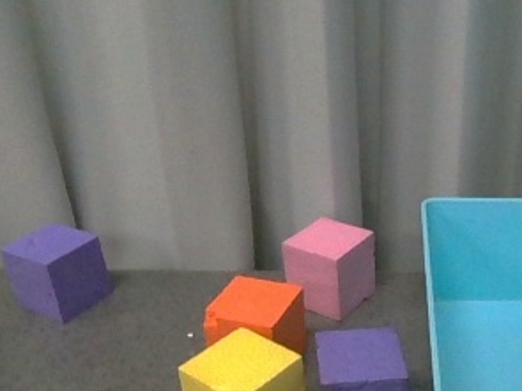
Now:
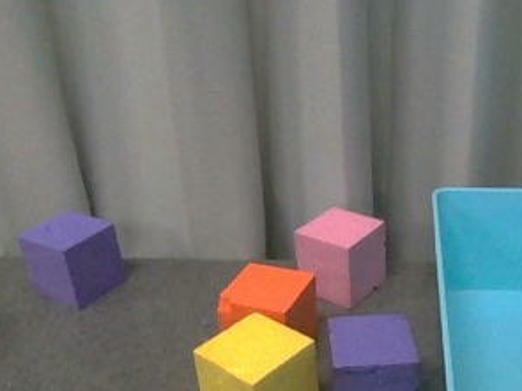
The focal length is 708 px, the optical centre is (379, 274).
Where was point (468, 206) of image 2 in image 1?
[457, 216]
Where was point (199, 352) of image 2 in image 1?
[184, 370]
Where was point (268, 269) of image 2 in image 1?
[254, 283]
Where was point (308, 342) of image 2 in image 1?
[295, 358]
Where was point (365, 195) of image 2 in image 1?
[354, 204]
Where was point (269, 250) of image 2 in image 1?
[257, 261]
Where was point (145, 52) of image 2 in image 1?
[129, 61]
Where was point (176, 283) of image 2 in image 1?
[162, 296]
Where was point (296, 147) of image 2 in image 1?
[283, 157]
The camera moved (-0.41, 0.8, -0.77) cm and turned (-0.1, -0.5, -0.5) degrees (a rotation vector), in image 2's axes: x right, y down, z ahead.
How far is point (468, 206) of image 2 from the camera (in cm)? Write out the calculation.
Match in image 1: (457, 216)
Lens distortion: small
Corrected for the turn = (457, 216) rotated by (0.1, 0.5, 0.5) degrees = (464, 215)
Disparity in y = 215 - 206 = 9 px, too small to triangulate
Estimated depth ≈ 61.0 cm
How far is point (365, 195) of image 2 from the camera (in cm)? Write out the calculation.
Match in image 1: (354, 204)
Lens distortion: small
Corrected for the turn = (354, 204) rotated by (0.1, 0.5, 0.5) degrees = (361, 203)
Disparity in y = 203 - 195 = 8 px, too small to triangulate
Estimated depth ≈ 69.6 cm
